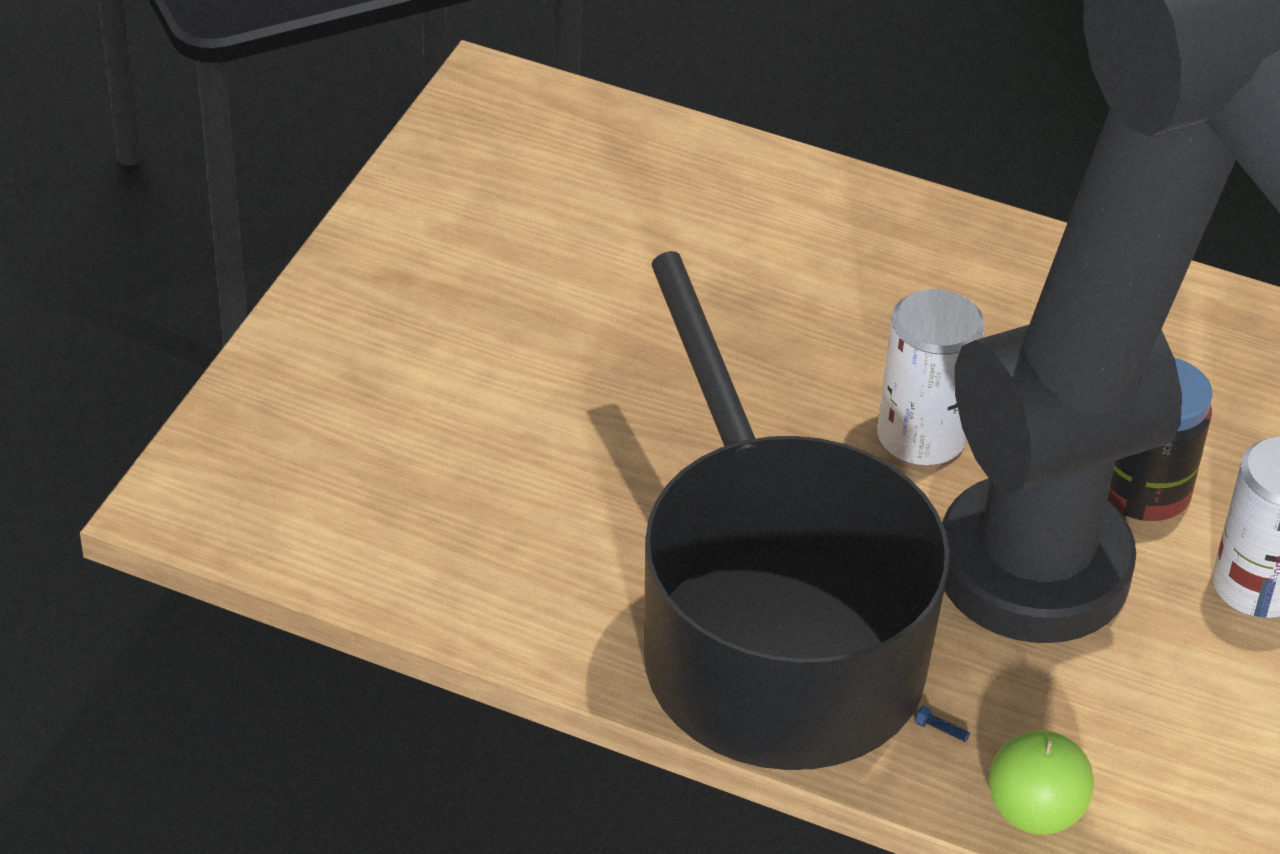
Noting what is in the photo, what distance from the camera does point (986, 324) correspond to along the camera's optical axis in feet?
7.445

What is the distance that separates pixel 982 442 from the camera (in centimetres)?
197.4

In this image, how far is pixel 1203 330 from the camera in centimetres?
227.3

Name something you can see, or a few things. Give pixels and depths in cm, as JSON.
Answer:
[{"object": "pot", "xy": [785, 583], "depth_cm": 207.3}, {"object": "bolt", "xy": [940, 724], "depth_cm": 198.4}]

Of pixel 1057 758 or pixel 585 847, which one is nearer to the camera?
pixel 1057 758

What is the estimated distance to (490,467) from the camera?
84.54 inches

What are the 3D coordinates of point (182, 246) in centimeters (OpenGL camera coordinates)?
(-51.3, 20.2, -332.7)

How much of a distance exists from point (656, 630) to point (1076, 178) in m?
1.641

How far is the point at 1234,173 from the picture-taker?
347.5 cm

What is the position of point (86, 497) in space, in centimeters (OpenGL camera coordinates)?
(-57.0, -7.3, -305.7)

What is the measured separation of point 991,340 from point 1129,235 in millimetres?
192

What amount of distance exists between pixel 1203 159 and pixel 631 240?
704mm

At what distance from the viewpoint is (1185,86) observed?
160.7 cm

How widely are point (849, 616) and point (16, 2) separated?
1925mm

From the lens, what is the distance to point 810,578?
2.077 meters

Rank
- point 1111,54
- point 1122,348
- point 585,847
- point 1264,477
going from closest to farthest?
1. point 1111,54
2. point 1122,348
3. point 1264,477
4. point 585,847

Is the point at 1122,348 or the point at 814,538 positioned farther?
the point at 814,538

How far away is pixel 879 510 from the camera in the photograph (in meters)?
2.033
